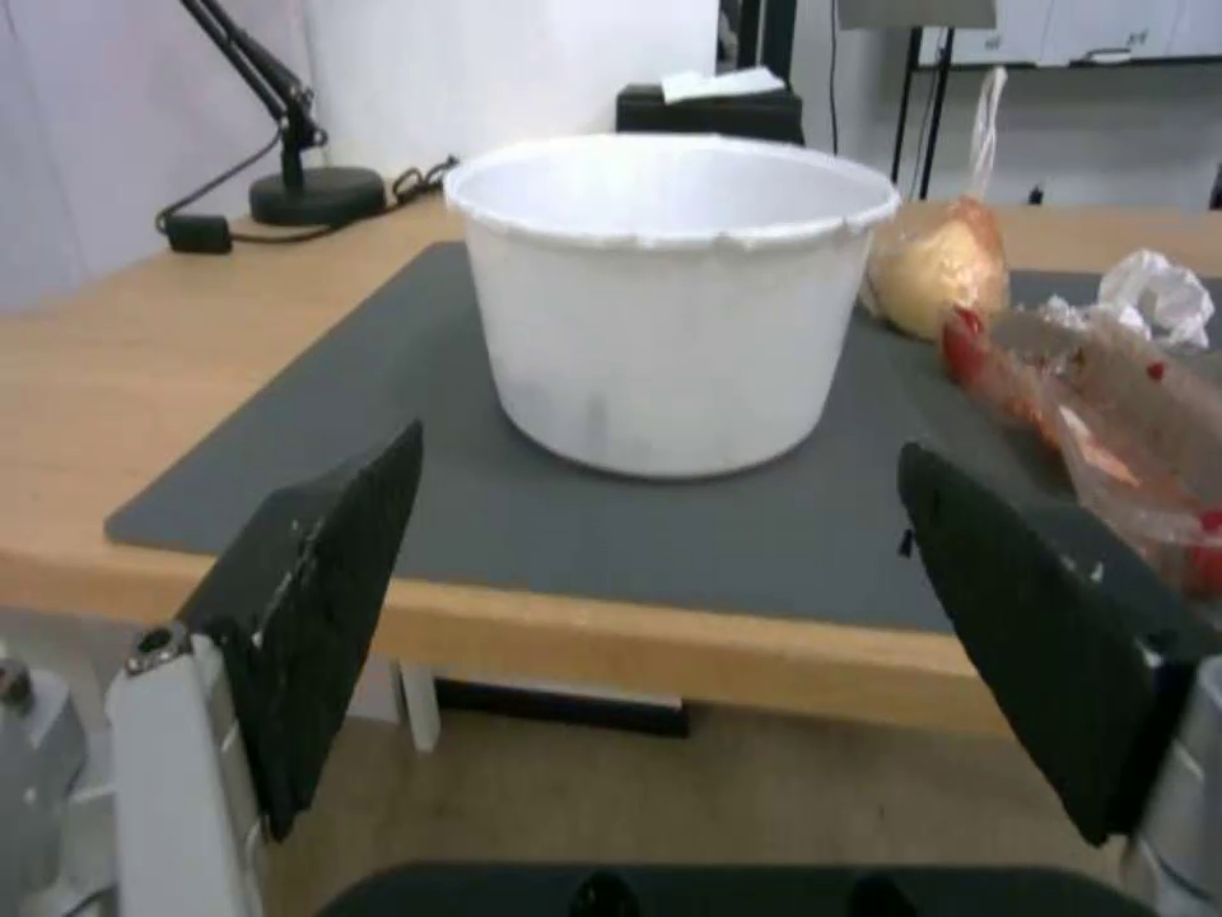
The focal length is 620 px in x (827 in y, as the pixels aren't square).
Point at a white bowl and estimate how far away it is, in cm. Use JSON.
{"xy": [675, 299], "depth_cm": 25.3}
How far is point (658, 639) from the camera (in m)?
0.229
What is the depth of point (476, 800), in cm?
109.2
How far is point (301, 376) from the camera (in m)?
0.388
